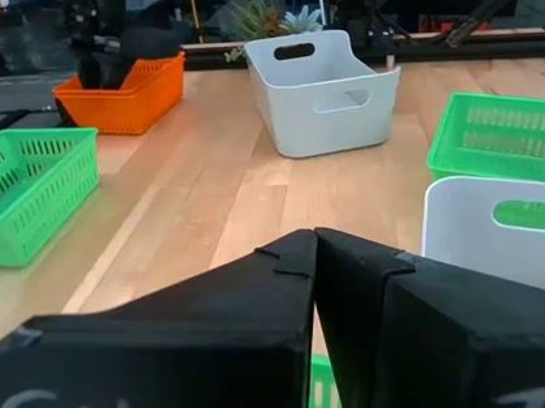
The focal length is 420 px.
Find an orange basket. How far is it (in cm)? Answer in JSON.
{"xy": [124, 110], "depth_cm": 51.6}
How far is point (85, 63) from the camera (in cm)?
50.0
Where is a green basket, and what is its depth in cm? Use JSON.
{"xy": [507, 136], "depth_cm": 41.3}
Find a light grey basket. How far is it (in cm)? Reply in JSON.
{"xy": [325, 97], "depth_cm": 42.2}
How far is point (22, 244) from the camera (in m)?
0.335
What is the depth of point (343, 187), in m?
0.407
